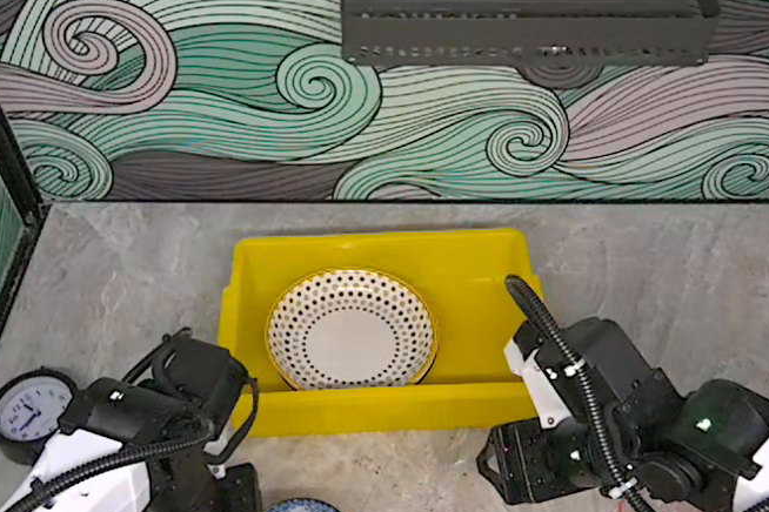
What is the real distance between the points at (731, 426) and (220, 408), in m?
0.376
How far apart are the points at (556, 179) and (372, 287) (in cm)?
34.6
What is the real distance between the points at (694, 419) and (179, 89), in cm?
82.2
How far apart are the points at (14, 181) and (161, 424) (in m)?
0.788
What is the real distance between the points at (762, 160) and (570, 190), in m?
0.273
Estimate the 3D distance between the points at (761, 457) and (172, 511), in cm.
42.2
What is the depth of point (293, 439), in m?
0.990
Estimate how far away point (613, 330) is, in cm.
60.2
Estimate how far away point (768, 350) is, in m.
1.079
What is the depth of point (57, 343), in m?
1.081
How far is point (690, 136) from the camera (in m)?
1.197
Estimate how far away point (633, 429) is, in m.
0.585
